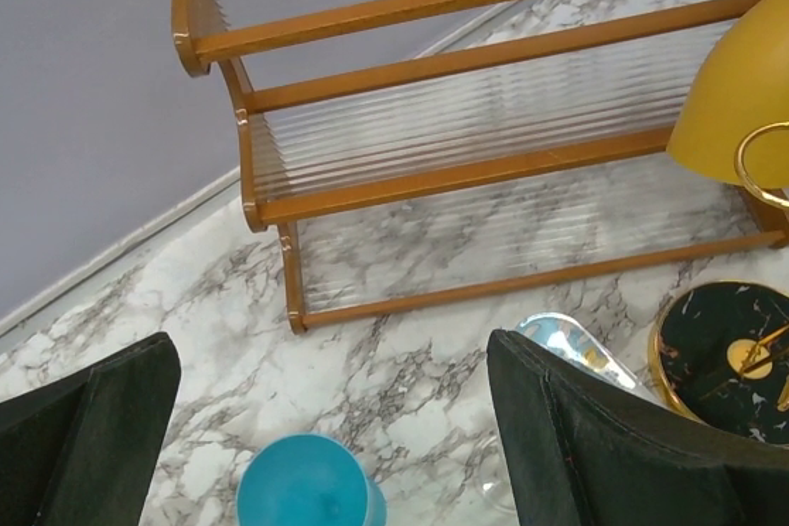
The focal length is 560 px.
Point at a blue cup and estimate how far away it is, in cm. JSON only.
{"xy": [311, 511], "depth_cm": 39.8}
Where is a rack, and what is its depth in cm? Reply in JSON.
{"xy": [456, 139], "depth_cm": 64.8}
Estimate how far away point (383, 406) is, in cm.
52.8
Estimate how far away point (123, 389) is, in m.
0.11
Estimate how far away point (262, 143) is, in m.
0.49
